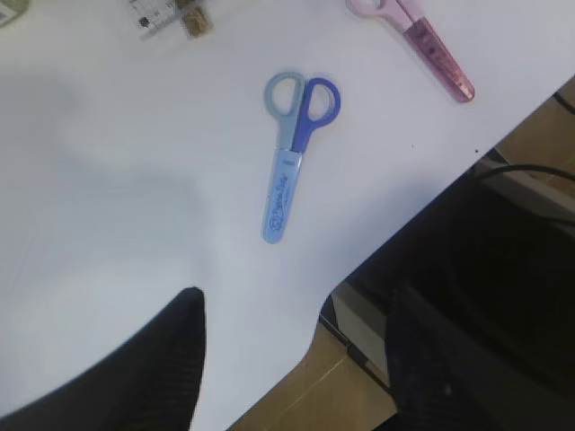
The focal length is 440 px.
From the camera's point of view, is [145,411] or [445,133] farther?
[445,133]

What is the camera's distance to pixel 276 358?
0.331 meters

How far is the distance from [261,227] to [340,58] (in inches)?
5.21

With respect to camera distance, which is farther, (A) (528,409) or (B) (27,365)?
(B) (27,365)

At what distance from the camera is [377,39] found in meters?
0.313

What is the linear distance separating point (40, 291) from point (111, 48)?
0.175 meters

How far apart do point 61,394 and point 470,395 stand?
65mm

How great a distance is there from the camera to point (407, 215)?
0.328m

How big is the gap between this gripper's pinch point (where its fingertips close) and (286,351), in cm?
22.5

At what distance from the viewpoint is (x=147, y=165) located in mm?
309

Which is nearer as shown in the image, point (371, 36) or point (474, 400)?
point (474, 400)

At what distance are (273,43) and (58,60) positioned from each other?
145 millimetres

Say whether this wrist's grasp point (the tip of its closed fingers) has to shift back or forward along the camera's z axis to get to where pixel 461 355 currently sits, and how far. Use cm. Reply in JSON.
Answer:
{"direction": "back", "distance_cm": 3.7}

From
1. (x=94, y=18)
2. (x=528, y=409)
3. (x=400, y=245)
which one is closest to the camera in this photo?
(x=528, y=409)

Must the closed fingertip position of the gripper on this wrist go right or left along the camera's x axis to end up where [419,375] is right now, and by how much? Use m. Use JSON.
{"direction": "right", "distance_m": 0.026}

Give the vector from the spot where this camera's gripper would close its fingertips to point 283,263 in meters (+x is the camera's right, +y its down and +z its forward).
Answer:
(-0.006, 0.014, 0.203)

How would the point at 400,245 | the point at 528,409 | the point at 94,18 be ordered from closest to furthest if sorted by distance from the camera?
the point at 528,409
the point at 94,18
the point at 400,245

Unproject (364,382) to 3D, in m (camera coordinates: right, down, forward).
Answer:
(0.205, 0.490, 1.199)

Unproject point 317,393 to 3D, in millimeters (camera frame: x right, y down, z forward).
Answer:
(78, 514, 1187)

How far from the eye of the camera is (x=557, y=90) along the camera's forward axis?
33.0 centimetres

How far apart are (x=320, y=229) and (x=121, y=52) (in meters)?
0.184

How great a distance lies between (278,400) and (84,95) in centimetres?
106.2

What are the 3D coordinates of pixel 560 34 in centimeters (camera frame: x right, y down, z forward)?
(19.7, -12.1, 32.3)

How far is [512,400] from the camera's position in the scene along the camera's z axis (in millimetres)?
69

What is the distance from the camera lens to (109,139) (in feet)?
1.003

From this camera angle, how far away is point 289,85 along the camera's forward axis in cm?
31.1

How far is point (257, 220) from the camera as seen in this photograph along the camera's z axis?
31.9 centimetres
